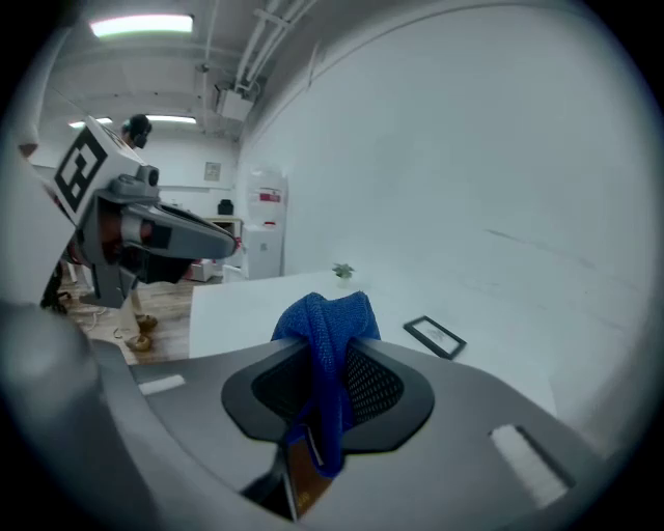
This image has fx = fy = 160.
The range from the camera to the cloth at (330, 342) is 9 cm.
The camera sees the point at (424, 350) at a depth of 31 cm.
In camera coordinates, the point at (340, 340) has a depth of 9 cm.
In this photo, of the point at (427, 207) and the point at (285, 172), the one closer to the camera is the point at (427, 207).
